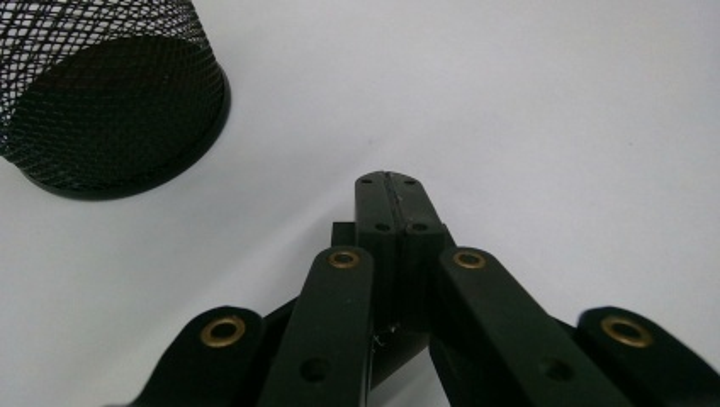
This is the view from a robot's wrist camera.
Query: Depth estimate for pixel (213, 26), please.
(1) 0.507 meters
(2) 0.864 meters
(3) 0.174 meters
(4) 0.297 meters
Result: (3) 0.174 meters
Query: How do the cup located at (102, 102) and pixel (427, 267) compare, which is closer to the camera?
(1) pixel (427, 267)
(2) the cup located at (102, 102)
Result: (1) pixel (427, 267)
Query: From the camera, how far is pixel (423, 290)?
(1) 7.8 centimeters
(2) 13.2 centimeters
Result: (1) 7.8 centimeters
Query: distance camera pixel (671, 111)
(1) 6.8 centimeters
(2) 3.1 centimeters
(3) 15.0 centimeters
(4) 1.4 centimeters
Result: (3) 15.0 centimeters
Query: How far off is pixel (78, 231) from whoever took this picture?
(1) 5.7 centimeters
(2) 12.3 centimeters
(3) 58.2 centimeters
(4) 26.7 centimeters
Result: (2) 12.3 centimeters
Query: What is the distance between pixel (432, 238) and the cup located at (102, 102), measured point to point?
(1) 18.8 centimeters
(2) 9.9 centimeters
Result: (2) 9.9 centimeters
